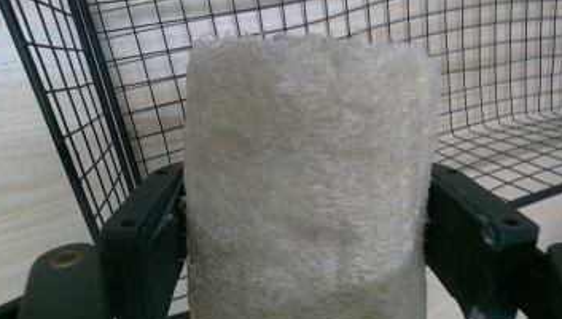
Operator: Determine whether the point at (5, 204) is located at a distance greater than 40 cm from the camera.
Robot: nope
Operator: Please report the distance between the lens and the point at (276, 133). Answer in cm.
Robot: ~6.9 cm
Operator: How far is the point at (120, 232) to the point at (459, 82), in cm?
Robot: ~23.4 cm
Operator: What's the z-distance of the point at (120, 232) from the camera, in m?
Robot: ~0.064 m
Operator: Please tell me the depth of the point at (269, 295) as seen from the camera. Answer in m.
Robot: ~0.074 m
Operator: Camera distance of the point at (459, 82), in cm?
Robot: ~23.3 cm
